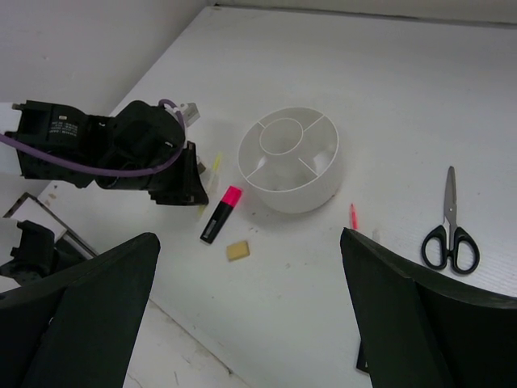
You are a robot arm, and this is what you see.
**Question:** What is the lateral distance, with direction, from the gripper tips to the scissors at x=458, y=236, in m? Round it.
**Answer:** 0.26 right

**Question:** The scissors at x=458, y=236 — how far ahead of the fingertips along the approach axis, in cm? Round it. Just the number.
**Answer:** 14

